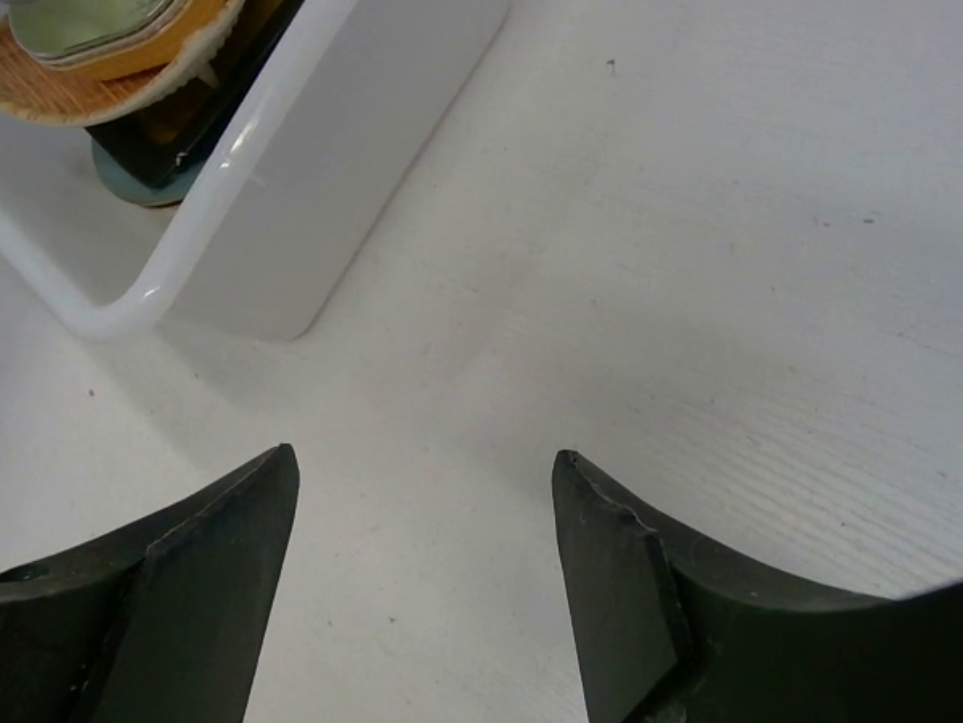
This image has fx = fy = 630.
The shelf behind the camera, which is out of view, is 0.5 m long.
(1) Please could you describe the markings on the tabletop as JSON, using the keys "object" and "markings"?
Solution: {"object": "tabletop", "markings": "small dark specks and faint grain-like lines"}
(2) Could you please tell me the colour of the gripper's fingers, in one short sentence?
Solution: The gripper's fingers are black.
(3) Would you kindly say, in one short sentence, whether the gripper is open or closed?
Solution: The gripper is open.
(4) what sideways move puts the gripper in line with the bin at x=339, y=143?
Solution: 0.048 metres left
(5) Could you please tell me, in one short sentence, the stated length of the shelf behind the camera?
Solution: The shelf behind the camera is 0.5 m long.
